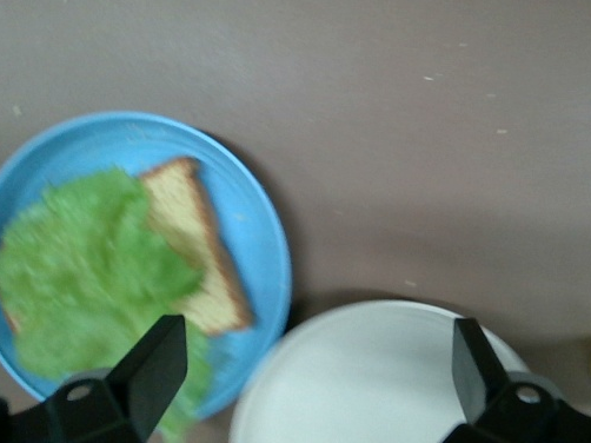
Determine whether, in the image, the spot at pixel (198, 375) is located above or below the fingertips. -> below
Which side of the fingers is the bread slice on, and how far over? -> 9.3 centimeters left
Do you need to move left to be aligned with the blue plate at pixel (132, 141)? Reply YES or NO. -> YES
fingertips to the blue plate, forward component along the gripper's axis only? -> 13.3 centimeters
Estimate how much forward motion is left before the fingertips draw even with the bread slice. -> 11.6 centimeters
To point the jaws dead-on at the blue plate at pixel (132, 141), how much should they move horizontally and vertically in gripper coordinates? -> 12.9 centimeters left, then 5.8 centimeters up
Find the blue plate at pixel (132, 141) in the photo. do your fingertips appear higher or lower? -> lower
